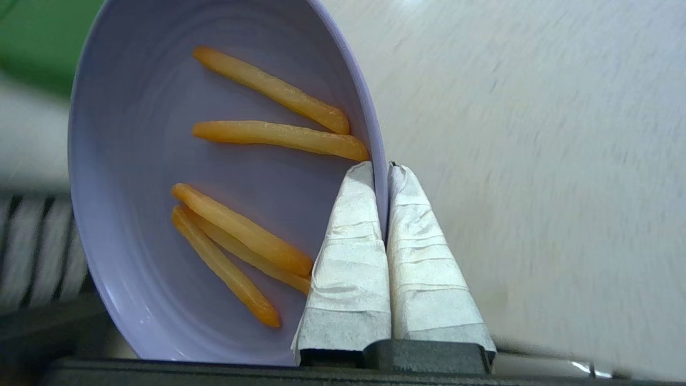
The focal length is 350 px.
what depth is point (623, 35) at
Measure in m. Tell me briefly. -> The z-distance from the camera to point (623, 35) is 0.256 m.
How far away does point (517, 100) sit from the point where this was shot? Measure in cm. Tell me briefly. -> The distance from the camera to point (517, 100) is 27.6 cm.
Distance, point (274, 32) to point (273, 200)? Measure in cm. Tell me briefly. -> The vector from point (274, 32) to point (273, 200) has a length of 8.0 cm.
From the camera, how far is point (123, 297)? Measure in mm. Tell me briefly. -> The camera is separated from point (123, 297) by 186 mm.
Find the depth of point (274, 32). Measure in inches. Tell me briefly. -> Relative to the camera, point (274, 32) sits at a depth of 6.3 in.
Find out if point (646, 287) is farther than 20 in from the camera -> No
